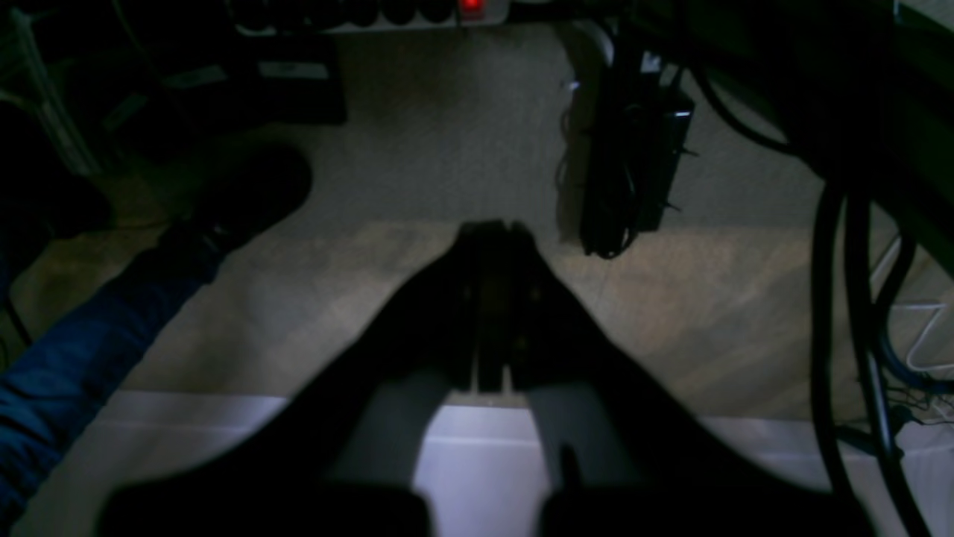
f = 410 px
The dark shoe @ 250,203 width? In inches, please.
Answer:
approx. 4 in
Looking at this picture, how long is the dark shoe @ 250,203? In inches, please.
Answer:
approx. 9 in
